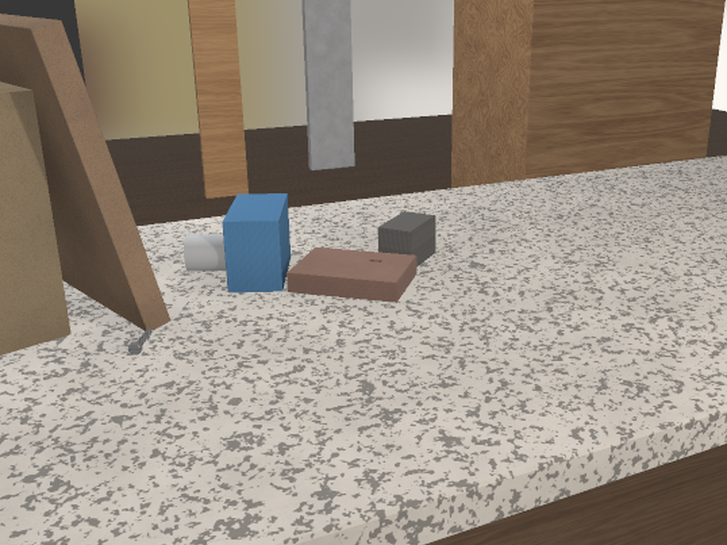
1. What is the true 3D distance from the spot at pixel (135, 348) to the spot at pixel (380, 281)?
0.20 metres
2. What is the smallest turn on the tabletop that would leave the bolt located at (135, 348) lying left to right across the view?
84 degrees
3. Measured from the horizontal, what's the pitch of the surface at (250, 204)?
0 degrees
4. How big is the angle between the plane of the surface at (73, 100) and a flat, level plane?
90 degrees
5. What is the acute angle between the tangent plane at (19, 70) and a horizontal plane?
77 degrees
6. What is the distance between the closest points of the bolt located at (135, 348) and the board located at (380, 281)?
0.13 metres
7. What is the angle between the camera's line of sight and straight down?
69 degrees
